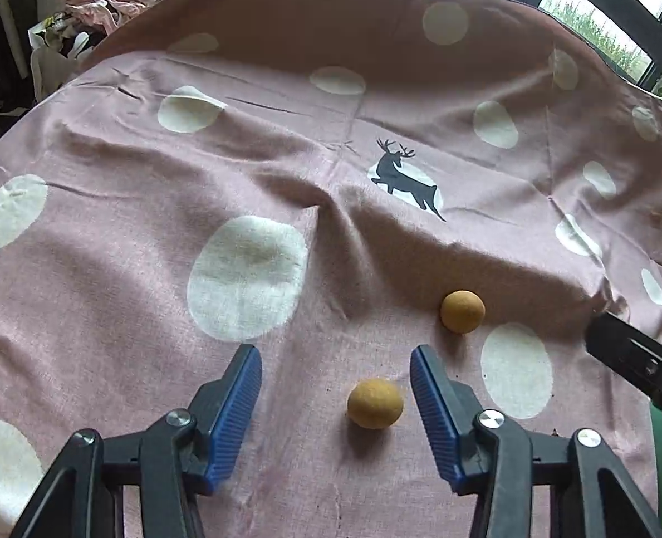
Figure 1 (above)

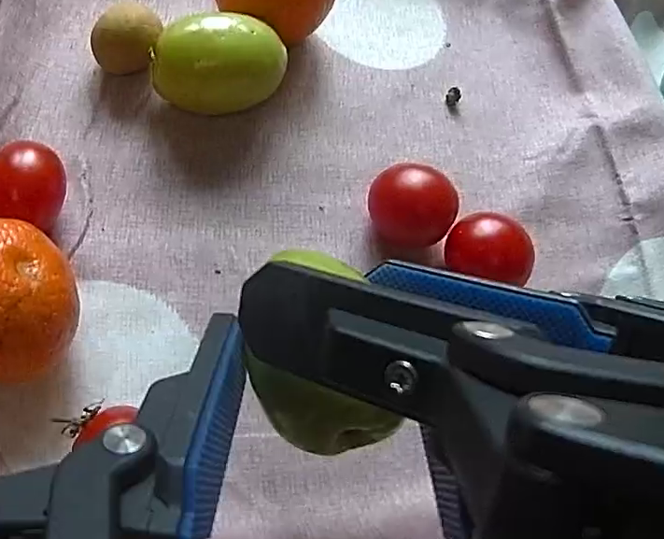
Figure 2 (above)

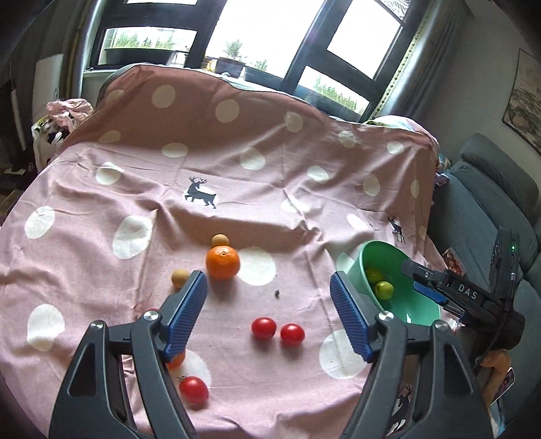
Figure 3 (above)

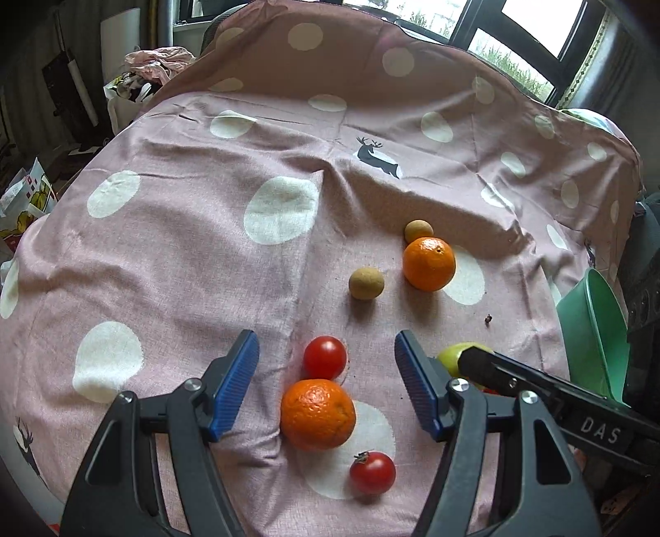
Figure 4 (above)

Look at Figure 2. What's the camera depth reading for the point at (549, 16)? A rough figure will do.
Close to 0.24 meters.

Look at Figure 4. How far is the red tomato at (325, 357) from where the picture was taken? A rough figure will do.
Looks like 0.14 meters.

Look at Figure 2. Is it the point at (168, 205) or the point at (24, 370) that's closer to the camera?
That's the point at (24, 370).

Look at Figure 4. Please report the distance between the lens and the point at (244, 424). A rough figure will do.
0.10 meters, roughly.

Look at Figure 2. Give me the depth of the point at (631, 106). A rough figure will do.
It's about 0.22 meters away.

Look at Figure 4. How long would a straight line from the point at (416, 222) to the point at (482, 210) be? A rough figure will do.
~0.11 meters

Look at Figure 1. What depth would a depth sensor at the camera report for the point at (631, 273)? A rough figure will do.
The point at (631, 273) sits about 0.30 meters away.

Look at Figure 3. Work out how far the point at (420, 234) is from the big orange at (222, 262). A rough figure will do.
I get 0.71 meters.

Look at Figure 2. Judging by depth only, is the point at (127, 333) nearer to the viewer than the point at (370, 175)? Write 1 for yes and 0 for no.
1

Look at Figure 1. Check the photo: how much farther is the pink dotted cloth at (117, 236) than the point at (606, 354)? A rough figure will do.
Depth difference is 0.08 meters.

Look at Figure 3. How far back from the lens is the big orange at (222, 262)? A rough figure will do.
0.25 meters from the camera.

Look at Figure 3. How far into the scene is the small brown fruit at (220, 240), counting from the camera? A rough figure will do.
0.29 meters.

